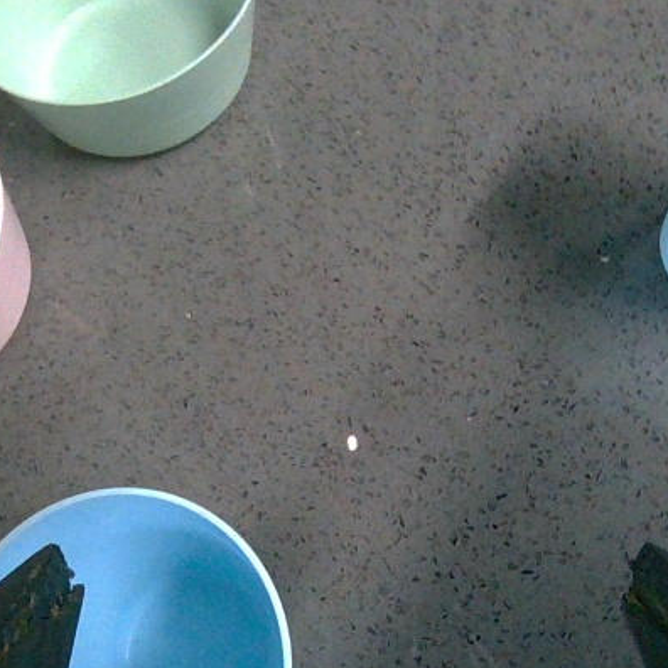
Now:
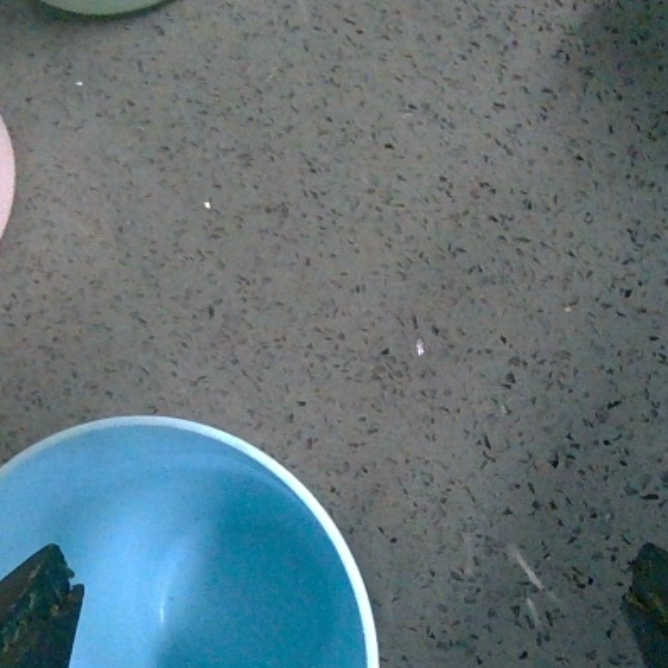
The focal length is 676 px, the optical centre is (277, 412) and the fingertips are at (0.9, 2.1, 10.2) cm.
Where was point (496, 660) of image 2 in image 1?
out of view
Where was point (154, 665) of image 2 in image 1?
out of view
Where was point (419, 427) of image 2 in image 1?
[348, 507]
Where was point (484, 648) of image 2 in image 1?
out of view
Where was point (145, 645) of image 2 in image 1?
out of view
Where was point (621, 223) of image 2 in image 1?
[513, 354]
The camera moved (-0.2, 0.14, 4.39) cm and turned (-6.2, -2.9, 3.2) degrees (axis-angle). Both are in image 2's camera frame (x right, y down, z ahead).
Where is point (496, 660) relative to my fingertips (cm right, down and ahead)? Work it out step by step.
Match in image 1: out of view, so can't triangulate
Depth by eye ≈ 17.1 cm
Right of the camera = (x − centre x) × depth ÷ focal length = (496 − 277) × 17.1 ÷ 676 = 5.5 cm
Down from the camera = (y − centre y) × depth ÷ focal length = (660 − 412) × 17.1 ÷ 676 = 6.3 cm
Offset = (right, down, depth) − fingertips = (5.5, 6.3, 17.1) − (0.9, 2.1, 10.2) = (4.6, 4.2, 6.9) cm
Between the fingers? no
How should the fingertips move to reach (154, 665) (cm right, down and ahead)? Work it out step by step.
Match in image 1: out of view, so can't triangulate
Depth by eye ≈ 17.8 cm
Right of the camera = (x − centre x) × depth ÷ focal length = (154 − 277) × 17.8 ÷ 676 = -3.2 cm
Down from the camera = (y − centre y) × depth ÷ focal length = (665 − 412) × 17.8 ÷ 676 = 6.7 cm
Offset = (right, down, depth) − fingertips = (-3.2, 6.7, 17.8) − (0.9, 2.1, 10.2) = (-4.1, 4.6, 7.6) cm
Between the fingers? no
